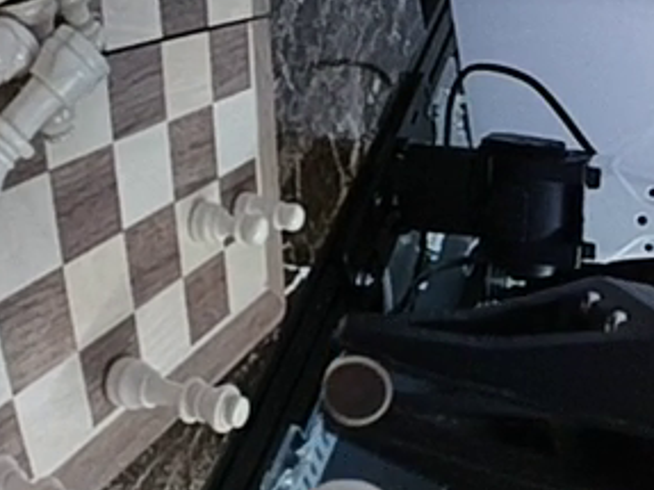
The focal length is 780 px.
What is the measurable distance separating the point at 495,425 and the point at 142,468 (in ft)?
0.658

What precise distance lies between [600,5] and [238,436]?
477 mm

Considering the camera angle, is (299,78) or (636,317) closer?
(636,317)

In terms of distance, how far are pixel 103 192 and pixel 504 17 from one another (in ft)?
1.719

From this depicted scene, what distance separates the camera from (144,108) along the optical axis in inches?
10.03

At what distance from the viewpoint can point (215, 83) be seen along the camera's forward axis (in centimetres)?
29.4

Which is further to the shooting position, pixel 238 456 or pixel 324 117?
pixel 324 117

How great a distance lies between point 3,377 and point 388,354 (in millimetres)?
112

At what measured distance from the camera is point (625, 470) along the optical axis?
161mm

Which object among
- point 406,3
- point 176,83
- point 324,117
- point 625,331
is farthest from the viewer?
point 406,3

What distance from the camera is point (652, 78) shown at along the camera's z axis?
0.665 metres

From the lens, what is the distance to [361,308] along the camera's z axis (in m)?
0.537

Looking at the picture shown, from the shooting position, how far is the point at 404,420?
0.565ft

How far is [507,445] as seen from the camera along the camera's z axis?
166mm

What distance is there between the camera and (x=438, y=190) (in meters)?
0.524

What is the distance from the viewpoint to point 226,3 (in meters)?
0.293

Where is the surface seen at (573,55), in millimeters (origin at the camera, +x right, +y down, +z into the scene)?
(227, -170, 679)

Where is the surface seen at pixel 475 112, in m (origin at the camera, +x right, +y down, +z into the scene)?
(0.149, -0.131, 0.767)

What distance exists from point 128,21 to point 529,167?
30.7 cm

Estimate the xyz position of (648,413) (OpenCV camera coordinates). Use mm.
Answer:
(66, 36, 151)

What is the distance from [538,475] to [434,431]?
0.083ft

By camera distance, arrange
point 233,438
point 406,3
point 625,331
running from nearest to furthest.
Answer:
point 625,331 < point 233,438 < point 406,3

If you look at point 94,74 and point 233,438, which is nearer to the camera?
point 94,74
